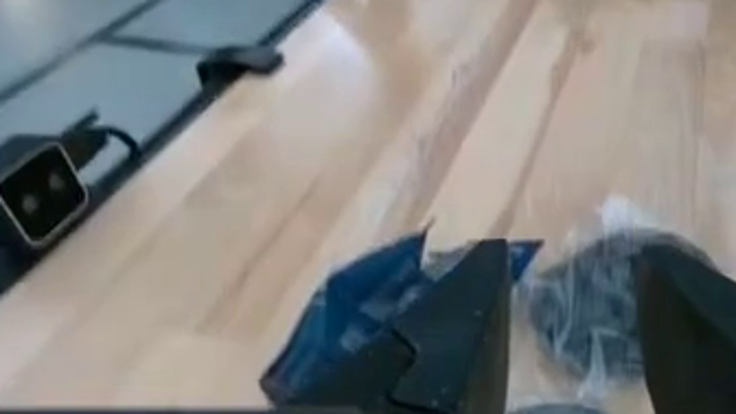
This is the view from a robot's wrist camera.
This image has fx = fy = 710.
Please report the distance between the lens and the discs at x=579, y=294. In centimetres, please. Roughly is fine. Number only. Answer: 31
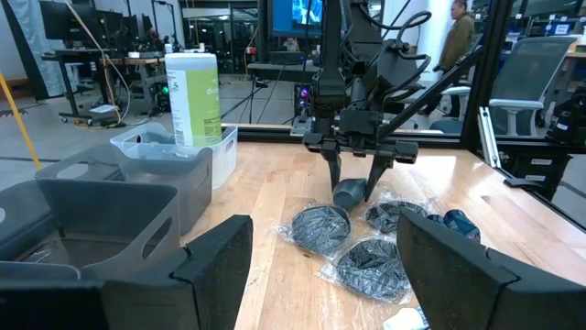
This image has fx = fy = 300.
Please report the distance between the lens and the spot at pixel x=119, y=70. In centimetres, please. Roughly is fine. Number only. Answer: 379
